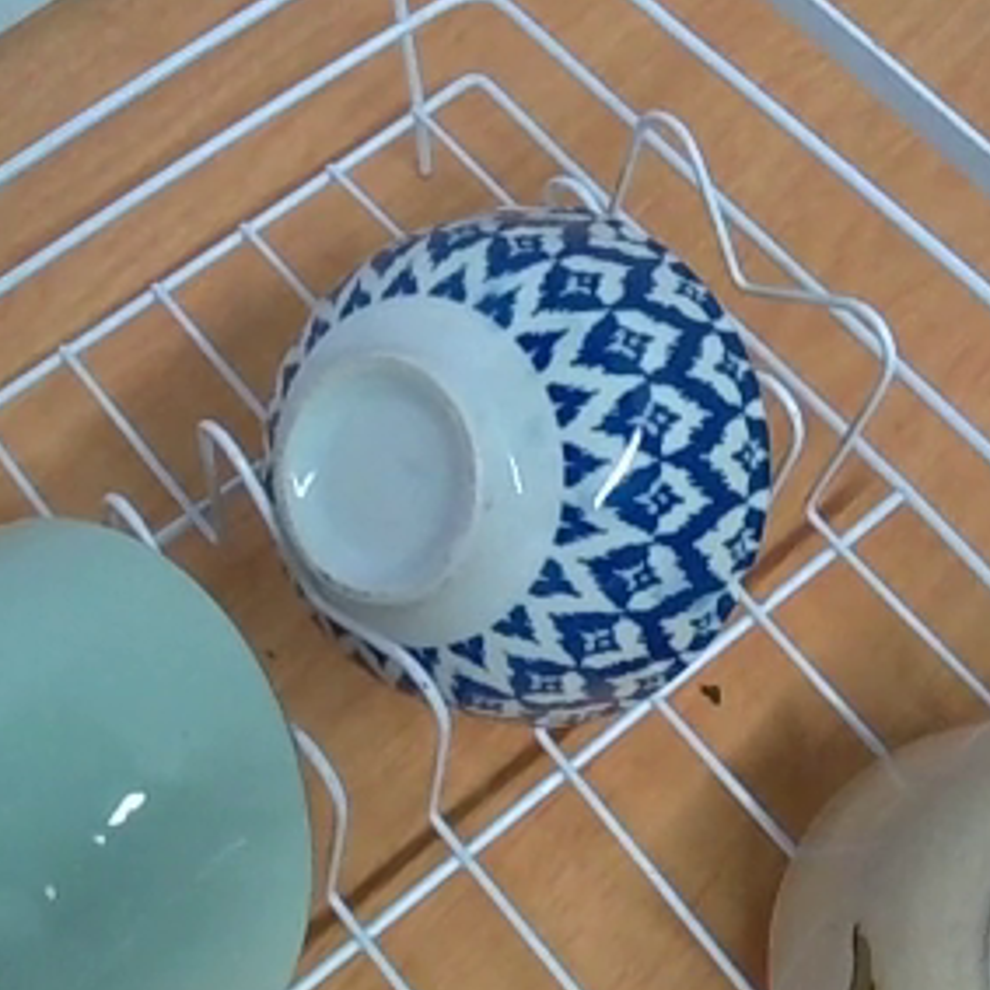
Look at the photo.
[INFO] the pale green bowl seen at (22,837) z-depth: 23.1 centimetres
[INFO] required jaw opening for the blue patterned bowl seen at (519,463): 10.0 centimetres
